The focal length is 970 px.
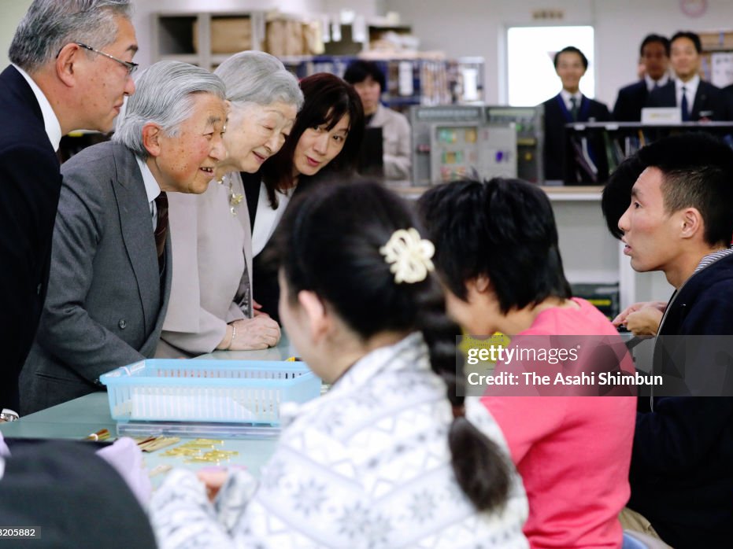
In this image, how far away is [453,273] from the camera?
5.17 ft

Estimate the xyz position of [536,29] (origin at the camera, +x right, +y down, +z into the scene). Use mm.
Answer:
(2257, -3255, 12828)

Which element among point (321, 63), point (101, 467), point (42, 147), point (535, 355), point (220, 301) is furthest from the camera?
point (321, 63)

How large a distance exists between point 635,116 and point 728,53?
11.8ft

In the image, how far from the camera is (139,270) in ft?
7.62

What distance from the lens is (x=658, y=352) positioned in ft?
6.82

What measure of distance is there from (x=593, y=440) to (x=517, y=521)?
15.7 inches

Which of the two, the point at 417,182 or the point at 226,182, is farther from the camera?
the point at 417,182

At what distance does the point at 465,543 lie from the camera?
1077mm

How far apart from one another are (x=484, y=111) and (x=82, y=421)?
4.77 meters

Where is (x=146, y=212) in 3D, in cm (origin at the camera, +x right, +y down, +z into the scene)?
(-53, -15, 236)

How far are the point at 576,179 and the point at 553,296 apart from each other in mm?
4654

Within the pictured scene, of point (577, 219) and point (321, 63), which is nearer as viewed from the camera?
point (577, 219)

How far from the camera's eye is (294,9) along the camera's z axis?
10.2 m

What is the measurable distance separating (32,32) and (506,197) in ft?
3.62

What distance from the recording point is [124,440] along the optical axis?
4.56 feet

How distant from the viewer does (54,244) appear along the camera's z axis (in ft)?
7.25

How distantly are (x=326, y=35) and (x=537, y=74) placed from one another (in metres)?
4.13

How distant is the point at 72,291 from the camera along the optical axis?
220cm

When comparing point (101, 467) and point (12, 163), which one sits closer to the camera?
point (101, 467)

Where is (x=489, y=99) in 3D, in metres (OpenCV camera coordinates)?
(1.63, -2.33, 12.87)

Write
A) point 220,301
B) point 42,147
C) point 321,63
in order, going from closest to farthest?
point 42,147 → point 220,301 → point 321,63

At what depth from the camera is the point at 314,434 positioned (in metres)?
1.06
